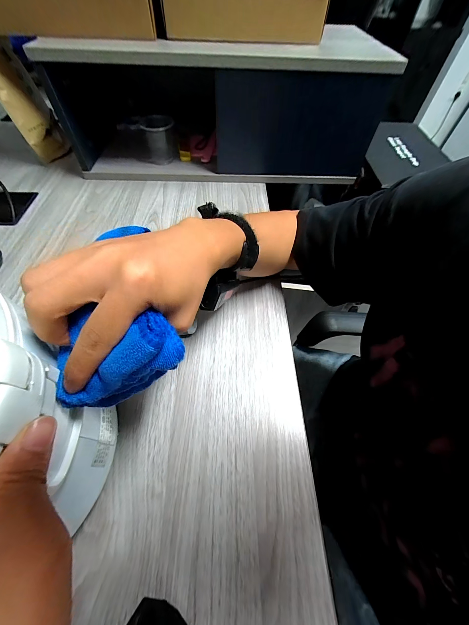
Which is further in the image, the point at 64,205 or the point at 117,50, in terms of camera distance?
the point at 64,205

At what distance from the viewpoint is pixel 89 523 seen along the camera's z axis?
0.729 ft

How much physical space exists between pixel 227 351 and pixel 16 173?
63.2cm

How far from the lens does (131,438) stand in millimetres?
260

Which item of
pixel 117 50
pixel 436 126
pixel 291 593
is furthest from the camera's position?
pixel 436 126

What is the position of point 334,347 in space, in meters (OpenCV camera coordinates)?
(0.284, 0.101, 0.691)

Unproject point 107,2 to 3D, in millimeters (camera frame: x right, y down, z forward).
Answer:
(-198, -485, 378)

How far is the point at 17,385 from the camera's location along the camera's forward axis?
0.361 feet

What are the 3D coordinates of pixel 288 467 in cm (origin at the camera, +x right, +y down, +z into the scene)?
(5.6, 16.0, 25.0)

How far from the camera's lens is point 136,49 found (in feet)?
1.23

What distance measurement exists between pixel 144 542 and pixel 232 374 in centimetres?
17.2

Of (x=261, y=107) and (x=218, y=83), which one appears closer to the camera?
(x=218, y=83)

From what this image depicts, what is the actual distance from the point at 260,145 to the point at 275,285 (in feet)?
1.20

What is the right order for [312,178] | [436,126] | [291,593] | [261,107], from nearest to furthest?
1. [291,593]
2. [261,107]
3. [312,178]
4. [436,126]

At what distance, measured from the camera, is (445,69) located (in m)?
1.52

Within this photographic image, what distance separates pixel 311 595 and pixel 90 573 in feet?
0.61

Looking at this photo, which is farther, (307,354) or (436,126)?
(436,126)

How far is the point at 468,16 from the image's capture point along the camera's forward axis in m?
1.27

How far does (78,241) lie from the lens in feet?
1.38

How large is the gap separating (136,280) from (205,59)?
1.455 feet

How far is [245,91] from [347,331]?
46.3cm

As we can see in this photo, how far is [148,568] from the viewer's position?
20.6cm

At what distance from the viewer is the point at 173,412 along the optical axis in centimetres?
27.3
